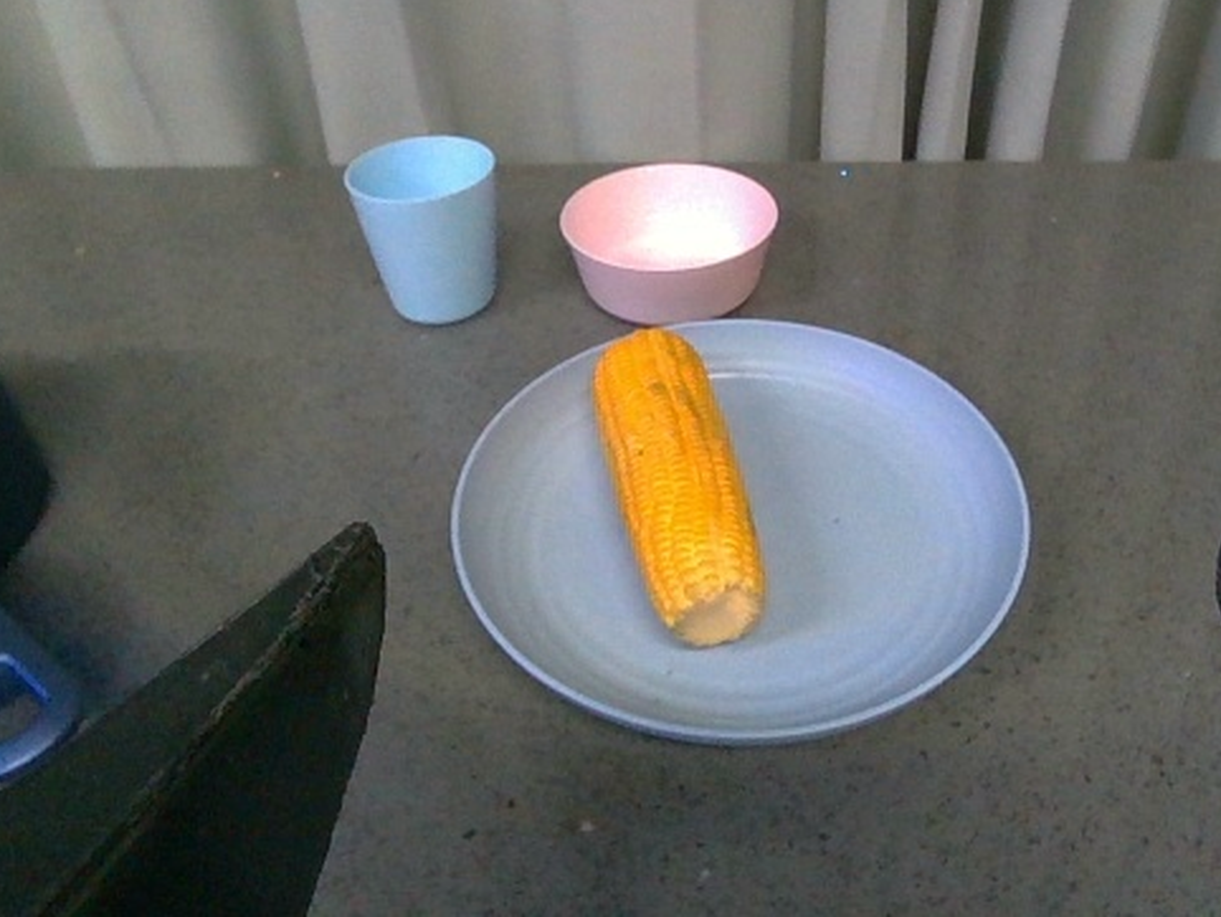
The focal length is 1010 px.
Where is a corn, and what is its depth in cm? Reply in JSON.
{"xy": [667, 442], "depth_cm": 38.5}
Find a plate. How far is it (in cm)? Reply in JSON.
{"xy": [885, 492], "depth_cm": 42.3}
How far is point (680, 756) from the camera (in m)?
0.330
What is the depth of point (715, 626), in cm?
34.7
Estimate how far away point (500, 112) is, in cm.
72.0
